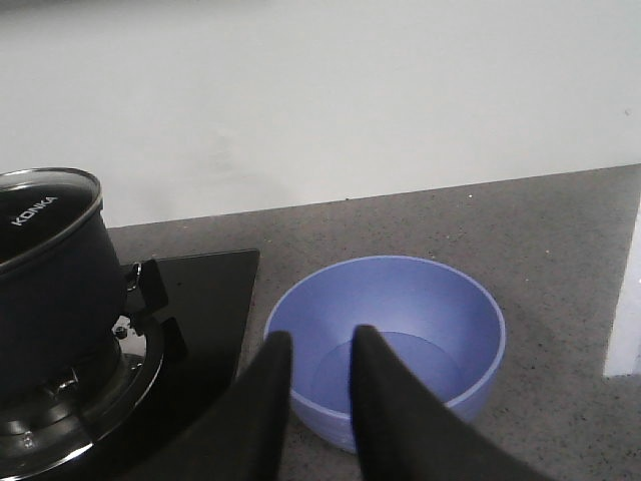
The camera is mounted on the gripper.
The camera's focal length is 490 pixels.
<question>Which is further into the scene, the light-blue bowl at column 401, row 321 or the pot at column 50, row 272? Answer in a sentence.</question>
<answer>The light-blue bowl is further away.</answer>
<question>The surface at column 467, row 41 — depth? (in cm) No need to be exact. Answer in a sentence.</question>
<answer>The camera is 54 cm from the surface at column 467, row 41.</answer>
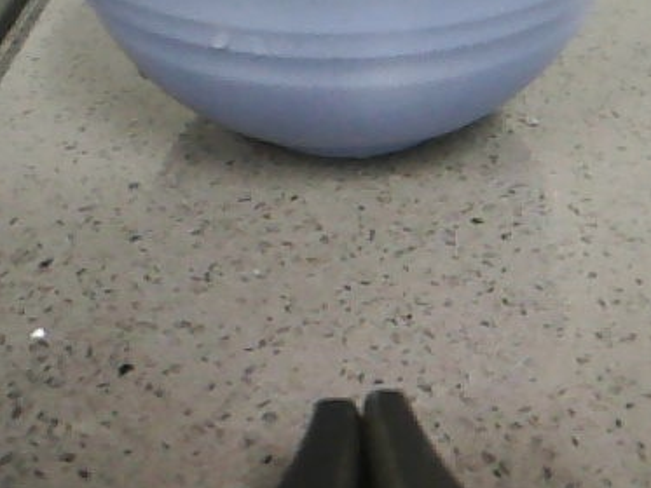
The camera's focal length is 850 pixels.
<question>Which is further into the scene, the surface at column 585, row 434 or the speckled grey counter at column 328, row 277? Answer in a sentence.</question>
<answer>The speckled grey counter at column 328, row 277 is further away.</answer>
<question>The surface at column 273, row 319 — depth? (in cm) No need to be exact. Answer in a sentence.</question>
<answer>The camera is 18 cm from the surface at column 273, row 319.</answer>
